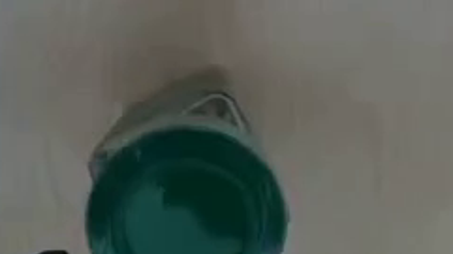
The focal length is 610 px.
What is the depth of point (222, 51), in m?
0.230
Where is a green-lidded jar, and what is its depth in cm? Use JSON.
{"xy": [185, 217], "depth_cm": 12.6}
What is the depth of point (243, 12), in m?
0.227
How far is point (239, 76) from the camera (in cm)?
23.3
